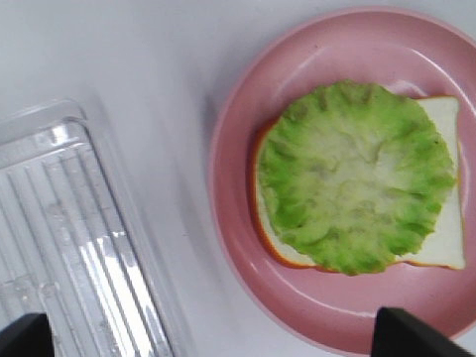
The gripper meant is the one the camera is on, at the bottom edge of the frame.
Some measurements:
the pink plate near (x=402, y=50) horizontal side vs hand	right
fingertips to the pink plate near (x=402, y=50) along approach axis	224 millimeters
